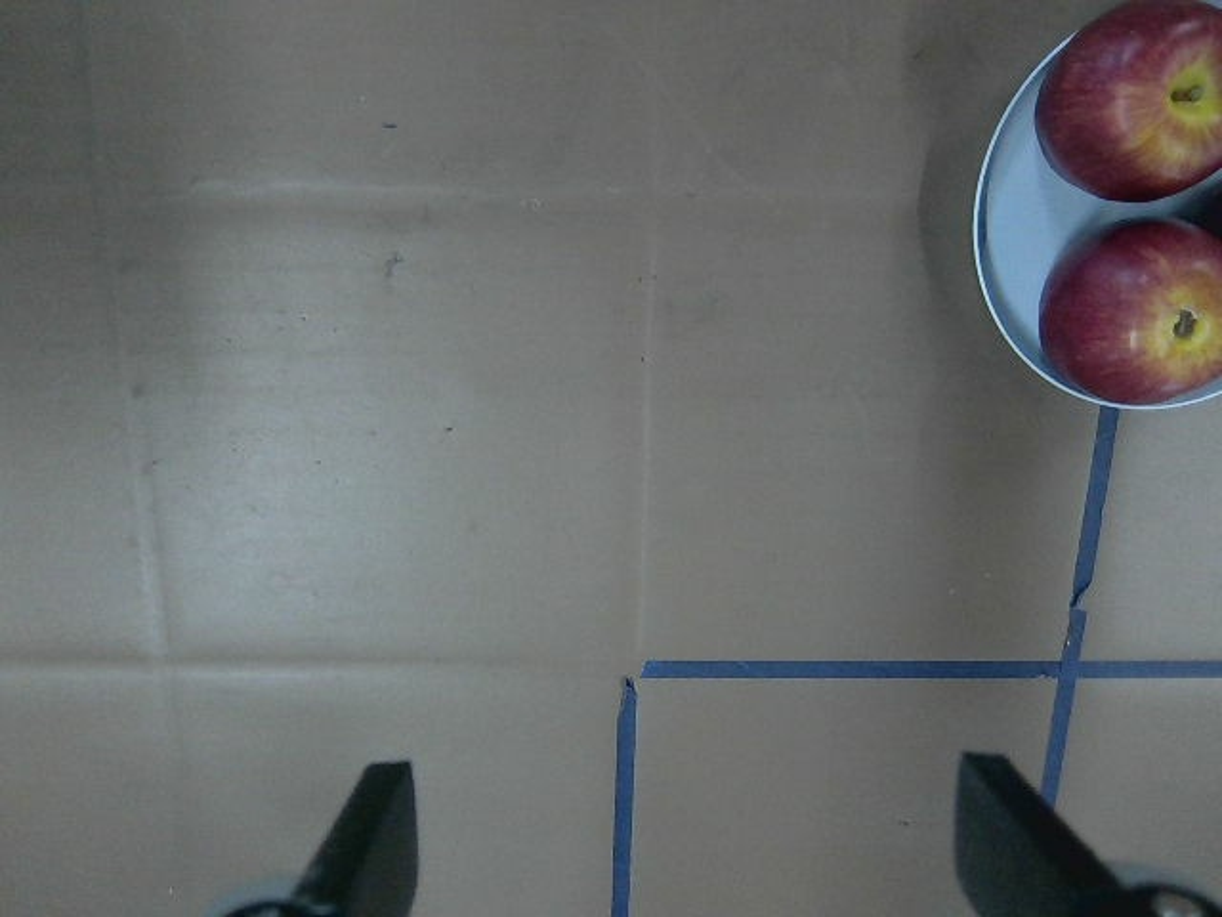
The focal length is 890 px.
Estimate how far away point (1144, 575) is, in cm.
46.6
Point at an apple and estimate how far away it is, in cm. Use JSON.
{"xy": [1131, 304], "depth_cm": 36.3}
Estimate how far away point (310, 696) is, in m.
0.47
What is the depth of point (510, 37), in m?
0.39
